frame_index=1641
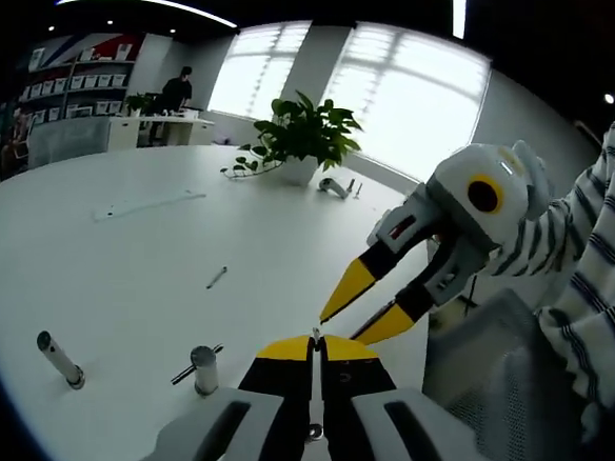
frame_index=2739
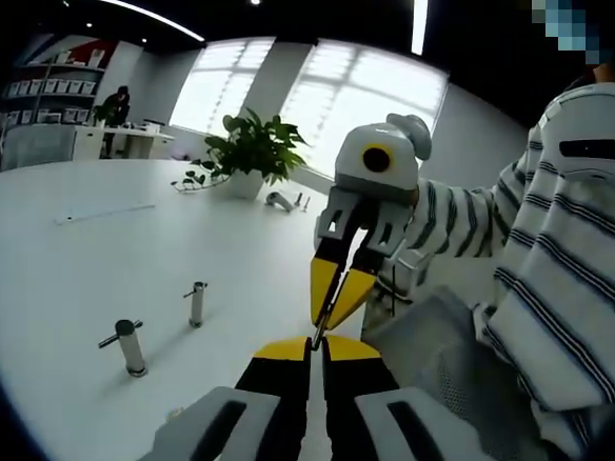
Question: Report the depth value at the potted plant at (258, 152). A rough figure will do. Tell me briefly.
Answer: Depth: 31 inches.

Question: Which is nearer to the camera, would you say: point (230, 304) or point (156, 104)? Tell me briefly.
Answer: Point (230, 304) sits closer.

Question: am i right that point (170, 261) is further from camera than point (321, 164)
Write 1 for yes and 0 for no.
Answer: 0

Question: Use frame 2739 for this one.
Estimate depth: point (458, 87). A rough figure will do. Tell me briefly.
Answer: It's roughly 68 inches from the lens.

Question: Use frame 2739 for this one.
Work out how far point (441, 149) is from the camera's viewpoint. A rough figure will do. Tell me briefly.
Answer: Looks like 76 inches.

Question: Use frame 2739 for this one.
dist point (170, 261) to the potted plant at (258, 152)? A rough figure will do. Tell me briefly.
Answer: About 22 inches apart.

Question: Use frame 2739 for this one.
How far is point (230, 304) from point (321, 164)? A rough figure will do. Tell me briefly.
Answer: My estimate is 92 inches.

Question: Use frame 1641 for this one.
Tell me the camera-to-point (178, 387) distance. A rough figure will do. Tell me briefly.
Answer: Close to 5 inches.

